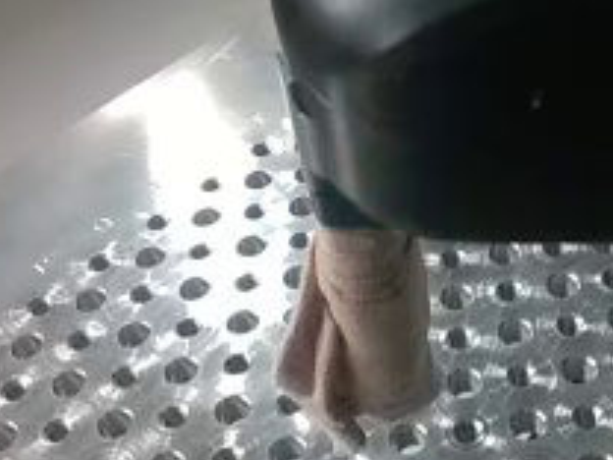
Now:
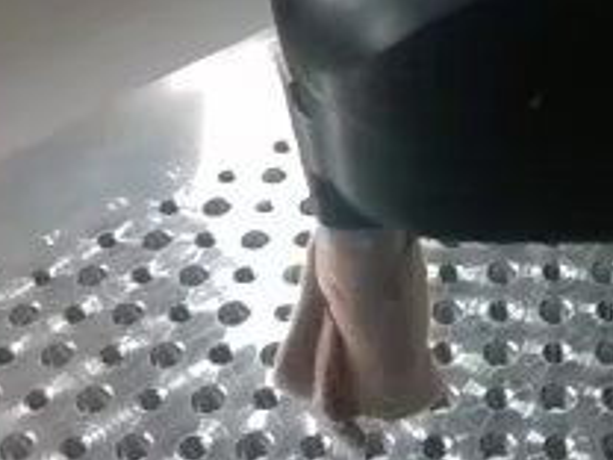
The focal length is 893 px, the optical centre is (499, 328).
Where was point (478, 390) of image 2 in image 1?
[499, 371]
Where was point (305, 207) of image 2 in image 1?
[295, 209]
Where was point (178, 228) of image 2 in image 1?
[170, 242]
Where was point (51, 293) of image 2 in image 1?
[51, 322]
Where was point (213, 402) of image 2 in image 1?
[237, 412]
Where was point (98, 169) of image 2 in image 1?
[76, 191]
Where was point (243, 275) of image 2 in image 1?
[245, 283]
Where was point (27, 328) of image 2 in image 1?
[32, 360]
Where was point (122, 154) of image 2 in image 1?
[98, 174]
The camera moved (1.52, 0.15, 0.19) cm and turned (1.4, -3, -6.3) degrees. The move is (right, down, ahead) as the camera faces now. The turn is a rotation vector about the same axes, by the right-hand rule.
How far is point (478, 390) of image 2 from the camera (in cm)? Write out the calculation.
Match in image 1: (499, 371)
Lens distortion: small
Without the rotation = (499, 371) rotated by (-1.4, 3, 6.3) degrees = (540, 395)
Shift in x = 540 - 478 = 62 px
Pixels from centre = 540 - 499 = 41 px
Depth = (focal length × move right - pixels from centre × move ahead) / shift = (893 × 1.52 - 41 × 0.19) / 62 = (1357.36 - 7.79) / 62 = 1349.57 / 62 = 21.8 cm
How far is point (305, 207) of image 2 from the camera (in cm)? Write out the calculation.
Match in image 1: (295, 209)
Lens distortion: small
Without the rotation = (295, 209) rotated by (-1.4, 3, 6.3) degrees = (357, 213)
Shift in x = 357 - 305 = 52 px
Pixels from centre = 357 - 499 = -142 px
Depth = (focal length × move right - pixels from centre × move ahead) / shift = (893 × 1.52 - (-142) × 0.19) / 52 = (1357.36 - (-26.98)) / 52 = 1384.34 / 52 = 26.6 cm
